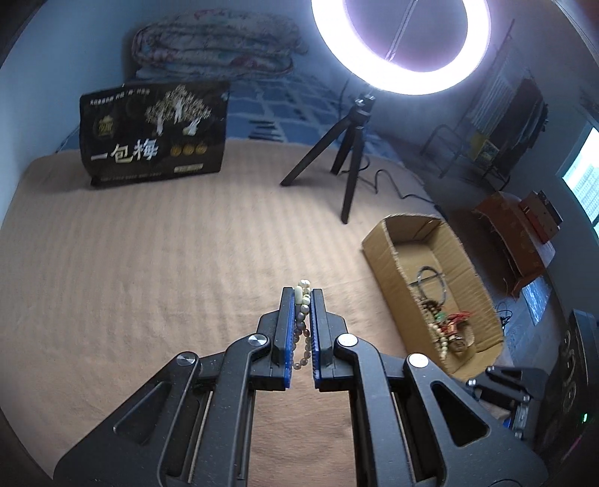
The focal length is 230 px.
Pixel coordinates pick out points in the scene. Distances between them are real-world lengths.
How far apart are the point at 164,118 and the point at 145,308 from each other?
0.250 meters

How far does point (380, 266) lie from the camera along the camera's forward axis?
0.960 feet

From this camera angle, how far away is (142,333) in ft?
0.584

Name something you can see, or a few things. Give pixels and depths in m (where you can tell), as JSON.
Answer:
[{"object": "bright ring light", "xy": [401, 49]}, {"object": "black tripod", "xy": [354, 163], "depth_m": 0.331}, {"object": "window", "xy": [584, 180]}]

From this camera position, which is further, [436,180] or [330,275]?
[436,180]

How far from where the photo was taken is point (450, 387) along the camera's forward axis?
0.163ft

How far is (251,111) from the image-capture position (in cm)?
57.9

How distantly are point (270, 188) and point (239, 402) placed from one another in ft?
1.130

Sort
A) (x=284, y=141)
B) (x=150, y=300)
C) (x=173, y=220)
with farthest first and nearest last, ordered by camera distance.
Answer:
(x=284, y=141)
(x=173, y=220)
(x=150, y=300)

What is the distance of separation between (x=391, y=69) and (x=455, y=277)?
1.129 ft

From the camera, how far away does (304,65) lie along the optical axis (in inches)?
46.77

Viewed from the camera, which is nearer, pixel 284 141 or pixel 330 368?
pixel 330 368

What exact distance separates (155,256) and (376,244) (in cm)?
28.3

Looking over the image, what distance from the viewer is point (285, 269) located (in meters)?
0.282

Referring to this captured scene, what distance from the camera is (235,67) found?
74.1 cm

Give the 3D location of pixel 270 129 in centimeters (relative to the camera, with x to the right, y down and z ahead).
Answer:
(-7.5, -26.4, 52.6)

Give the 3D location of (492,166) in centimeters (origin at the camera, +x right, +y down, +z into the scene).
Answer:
(198.3, -71.8, 168.7)

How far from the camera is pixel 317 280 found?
285 mm
